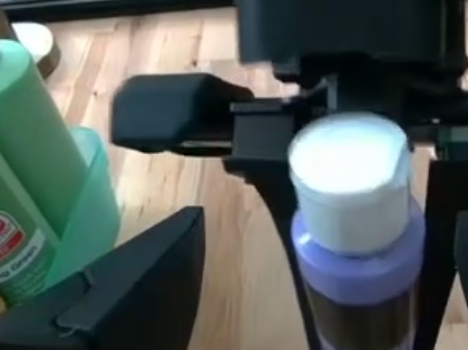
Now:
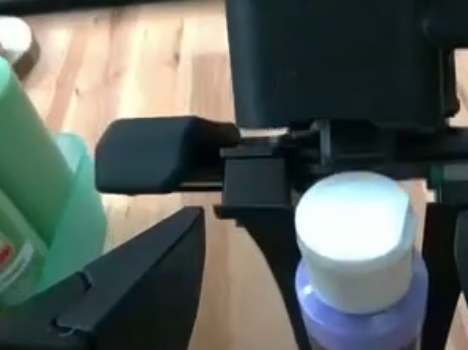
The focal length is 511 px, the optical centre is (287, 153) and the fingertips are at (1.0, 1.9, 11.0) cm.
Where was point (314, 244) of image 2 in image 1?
[310, 180]
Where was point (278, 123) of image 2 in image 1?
[284, 65]
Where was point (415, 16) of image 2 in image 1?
out of view
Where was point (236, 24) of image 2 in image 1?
out of view
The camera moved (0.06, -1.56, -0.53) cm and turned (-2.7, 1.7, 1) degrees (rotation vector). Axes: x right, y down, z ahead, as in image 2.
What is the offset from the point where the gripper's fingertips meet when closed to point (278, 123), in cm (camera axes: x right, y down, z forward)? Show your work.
Match in image 1: (284, 65)
Lens distortion: small
Without the rotation = (284, 65) rotated by (2.7, -1.7, -1) degrees = (267, 40)
Shift in y = 40 - 123 = -83 px
Pixels from centre = 40 - 153 = -113 px
Depth = (focal length * move down - pixels from centre * move ahead) / shift = (511 * (-1.56) - (-113) * (-0.53)) / (-83) = (-797.16 - 59.89) / (-83) = -857.05 / (-83) = 10.3 cm
Right of the camera = (x - centre x) * depth / focal length = (278 - 287) * 10.3 / 511 = -0.2 cm
Down from the camera = (y - centre y) * depth / focal length = (123 - 153) * 10.3 / 511 = -0.6 cm
From the fingertips = (right, down, depth) - fingertips = (-0.2, -0.6, 10.3) - (1.0, 1.9, 11.0) = (-1.2, -2.5, -0.7) cm
Between the fingers? no
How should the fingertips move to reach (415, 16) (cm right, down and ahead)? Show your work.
Match in image 1: out of view, so can't triangulate
Depth ≈ 10.4 cm
Right of the camera = (x - centre x) * depth / focal length = (415 - 287) * 10.4 / 511 = 2.6 cm
Down from the camera = (y - centre y) * depth / focal length = (16 - 153) * 10.4 / 511 = -2.8 cm
From the fingertips = (right, down, depth) - fingertips = (2.6, -2.8, 10.4) - (1.0, 1.9, 11.0) = (1.6, -4.7, -0.6) cm
Between the fingers? no
